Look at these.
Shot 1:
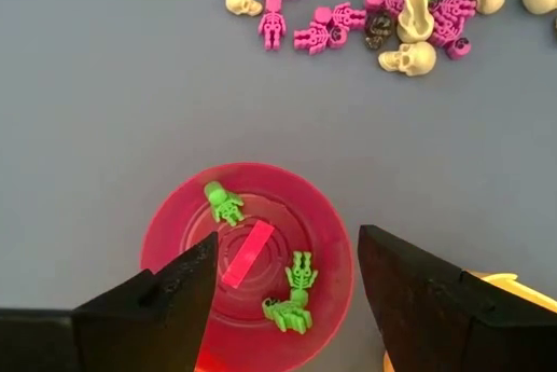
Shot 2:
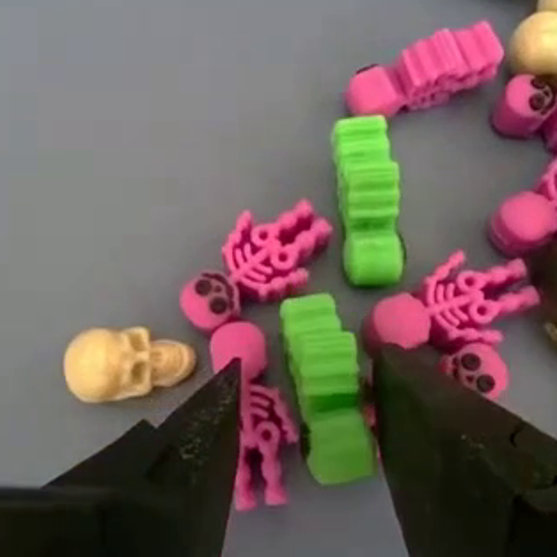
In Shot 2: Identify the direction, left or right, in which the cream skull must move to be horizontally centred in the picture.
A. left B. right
B
